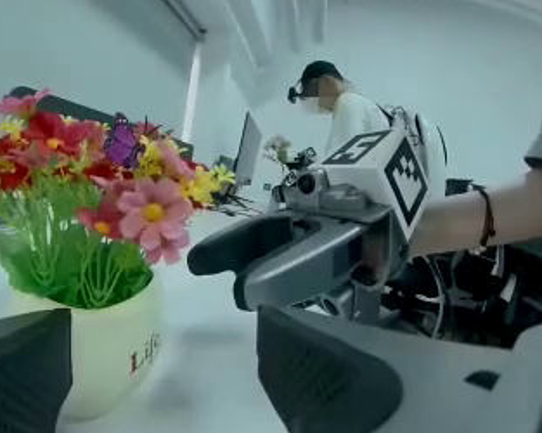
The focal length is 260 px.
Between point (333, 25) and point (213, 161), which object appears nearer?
point (213, 161)

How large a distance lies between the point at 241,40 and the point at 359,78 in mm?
1048

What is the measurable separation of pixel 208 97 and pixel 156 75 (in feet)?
1.25

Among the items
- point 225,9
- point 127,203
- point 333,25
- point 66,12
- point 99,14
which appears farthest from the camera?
point 333,25

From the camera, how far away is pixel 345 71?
2081mm

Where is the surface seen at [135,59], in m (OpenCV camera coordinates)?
(-0.517, -0.660, 0.862)

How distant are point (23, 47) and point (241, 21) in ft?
4.64

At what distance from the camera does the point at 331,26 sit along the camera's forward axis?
203.7cm

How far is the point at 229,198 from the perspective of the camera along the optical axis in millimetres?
1422

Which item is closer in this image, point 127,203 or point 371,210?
point 127,203

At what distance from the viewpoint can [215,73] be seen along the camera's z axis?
1.36 m

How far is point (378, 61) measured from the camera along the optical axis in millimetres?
2055

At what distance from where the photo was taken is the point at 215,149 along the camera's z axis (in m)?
1.43

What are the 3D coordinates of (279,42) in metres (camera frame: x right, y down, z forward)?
(0.169, -1.491, 2.074)

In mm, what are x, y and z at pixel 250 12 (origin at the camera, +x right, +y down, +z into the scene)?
(-37, -1250, 1382)

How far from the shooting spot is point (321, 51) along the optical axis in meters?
2.07

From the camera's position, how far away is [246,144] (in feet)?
4.27

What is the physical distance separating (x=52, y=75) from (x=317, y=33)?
1710 mm

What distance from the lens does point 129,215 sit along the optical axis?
100mm

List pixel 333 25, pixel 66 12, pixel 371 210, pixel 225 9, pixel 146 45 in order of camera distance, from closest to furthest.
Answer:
pixel 371 210, pixel 66 12, pixel 146 45, pixel 225 9, pixel 333 25

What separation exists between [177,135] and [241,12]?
35.38 inches

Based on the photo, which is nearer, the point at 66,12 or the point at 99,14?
the point at 66,12

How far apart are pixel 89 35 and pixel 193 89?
791 mm
